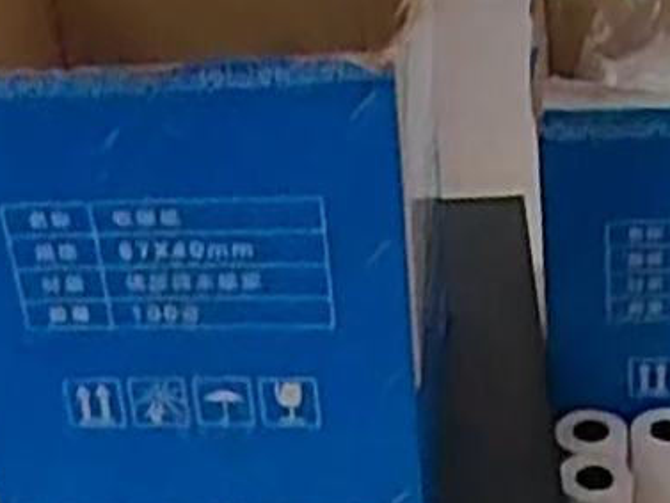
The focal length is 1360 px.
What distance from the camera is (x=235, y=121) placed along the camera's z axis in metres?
0.501

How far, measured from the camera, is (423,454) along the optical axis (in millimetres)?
586

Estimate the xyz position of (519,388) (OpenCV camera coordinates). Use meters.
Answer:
(0.095, 0.070, 0.702)

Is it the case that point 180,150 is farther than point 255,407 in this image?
No

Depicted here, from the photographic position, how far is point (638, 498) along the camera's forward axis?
2.270ft

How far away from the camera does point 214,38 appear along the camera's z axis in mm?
694

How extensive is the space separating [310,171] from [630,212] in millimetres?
224

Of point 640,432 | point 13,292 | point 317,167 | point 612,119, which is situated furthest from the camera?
point 640,432

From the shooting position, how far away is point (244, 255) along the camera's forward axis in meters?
0.538

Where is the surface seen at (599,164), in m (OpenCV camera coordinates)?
(0.128, -0.042, 0.661)

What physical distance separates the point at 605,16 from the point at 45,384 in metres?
0.351

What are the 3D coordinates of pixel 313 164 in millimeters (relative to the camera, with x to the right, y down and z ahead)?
(-8, -32, 506)

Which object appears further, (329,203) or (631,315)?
(631,315)

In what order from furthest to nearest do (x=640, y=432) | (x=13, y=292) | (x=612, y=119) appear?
(x=640, y=432) > (x=612, y=119) > (x=13, y=292)

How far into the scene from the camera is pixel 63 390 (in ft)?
1.905

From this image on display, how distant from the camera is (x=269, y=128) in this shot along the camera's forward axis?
1.641 feet

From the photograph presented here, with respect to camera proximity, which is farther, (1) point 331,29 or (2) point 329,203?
(1) point 331,29

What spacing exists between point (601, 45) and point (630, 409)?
199mm

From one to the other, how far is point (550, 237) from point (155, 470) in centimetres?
25.6

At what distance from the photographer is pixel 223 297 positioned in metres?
0.553

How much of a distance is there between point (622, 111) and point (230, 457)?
0.785 ft

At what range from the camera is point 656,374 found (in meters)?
0.720

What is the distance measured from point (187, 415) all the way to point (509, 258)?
0.255m
